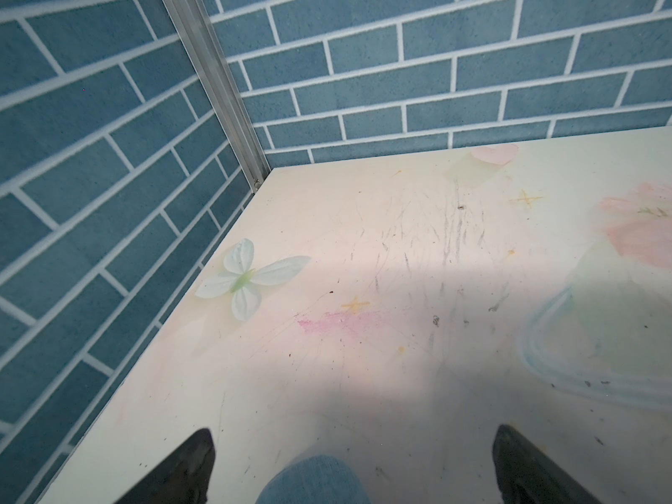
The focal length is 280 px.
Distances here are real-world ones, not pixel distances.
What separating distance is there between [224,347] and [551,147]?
403mm

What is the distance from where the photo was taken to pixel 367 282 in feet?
0.821

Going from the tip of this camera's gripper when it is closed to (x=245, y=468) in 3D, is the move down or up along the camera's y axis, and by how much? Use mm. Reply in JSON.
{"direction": "down", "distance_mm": 66}

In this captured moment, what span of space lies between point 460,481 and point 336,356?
103mm

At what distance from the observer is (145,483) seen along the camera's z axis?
69 millimetres

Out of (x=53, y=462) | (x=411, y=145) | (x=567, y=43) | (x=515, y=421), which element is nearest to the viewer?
(x=515, y=421)

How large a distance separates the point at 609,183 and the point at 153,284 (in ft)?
1.611

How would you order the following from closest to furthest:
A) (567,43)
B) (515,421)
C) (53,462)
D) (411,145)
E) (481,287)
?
(515,421)
(481,287)
(53,462)
(567,43)
(411,145)

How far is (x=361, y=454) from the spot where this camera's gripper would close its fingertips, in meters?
0.085

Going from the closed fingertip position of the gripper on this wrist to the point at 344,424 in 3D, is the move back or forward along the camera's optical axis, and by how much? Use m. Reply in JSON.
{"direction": "forward", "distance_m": 0.081}

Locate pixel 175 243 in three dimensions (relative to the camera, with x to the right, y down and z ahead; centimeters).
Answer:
(-20.1, -0.8, 36.9)

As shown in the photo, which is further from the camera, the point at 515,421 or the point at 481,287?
the point at 481,287

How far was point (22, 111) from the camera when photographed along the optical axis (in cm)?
24.4

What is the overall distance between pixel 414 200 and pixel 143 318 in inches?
12.96

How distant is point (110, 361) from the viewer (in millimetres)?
292

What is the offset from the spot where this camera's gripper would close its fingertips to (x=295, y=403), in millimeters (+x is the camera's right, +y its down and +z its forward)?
(-32, 39, 99)

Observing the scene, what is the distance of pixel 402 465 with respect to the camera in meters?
0.147

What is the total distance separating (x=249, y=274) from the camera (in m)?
0.300

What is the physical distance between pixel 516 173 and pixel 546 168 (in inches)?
1.20

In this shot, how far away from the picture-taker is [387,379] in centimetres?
18.4

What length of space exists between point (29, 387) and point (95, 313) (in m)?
0.069

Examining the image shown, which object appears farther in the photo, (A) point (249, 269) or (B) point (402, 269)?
(A) point (249, 269)

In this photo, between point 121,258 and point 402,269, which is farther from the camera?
point 121,258

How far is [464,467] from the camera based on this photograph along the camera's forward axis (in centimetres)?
13.9

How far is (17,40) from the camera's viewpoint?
0.246m

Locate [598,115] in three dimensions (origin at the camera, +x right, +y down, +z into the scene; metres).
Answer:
(0.326, -0.157, 0.347)

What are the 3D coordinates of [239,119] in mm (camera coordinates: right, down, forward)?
(-144, -183, 450)
